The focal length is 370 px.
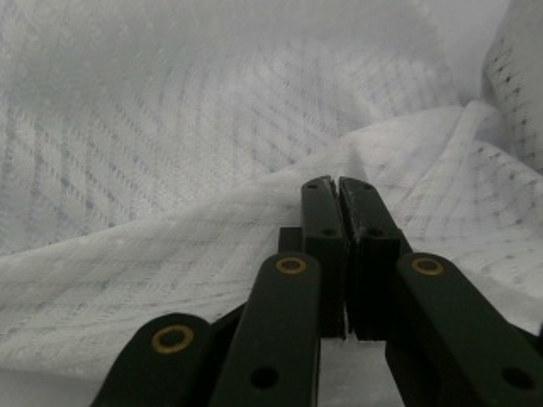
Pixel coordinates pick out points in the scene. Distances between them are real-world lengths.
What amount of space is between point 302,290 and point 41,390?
6.0cm

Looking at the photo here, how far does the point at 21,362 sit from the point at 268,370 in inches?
2.74

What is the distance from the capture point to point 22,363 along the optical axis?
8.6cm

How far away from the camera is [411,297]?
0.196 feet

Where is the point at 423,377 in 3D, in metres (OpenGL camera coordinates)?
(0.026, -0.030, -0.061)

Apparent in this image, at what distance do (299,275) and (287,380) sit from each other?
0.89 inches

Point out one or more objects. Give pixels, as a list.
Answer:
- mesh bag (150, 170)

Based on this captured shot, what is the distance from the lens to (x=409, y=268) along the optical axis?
0.07 metres

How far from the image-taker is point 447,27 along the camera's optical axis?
0.17 m

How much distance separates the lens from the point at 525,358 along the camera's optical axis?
4.5 centimetres

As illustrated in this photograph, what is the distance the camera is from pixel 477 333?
0.165 ft

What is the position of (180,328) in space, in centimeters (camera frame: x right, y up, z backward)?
(-1.5, -2.1, -6.2)

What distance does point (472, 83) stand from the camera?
163 millimetres

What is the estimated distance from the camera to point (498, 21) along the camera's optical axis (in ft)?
0.59

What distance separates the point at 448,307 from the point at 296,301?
2.4 centimetres
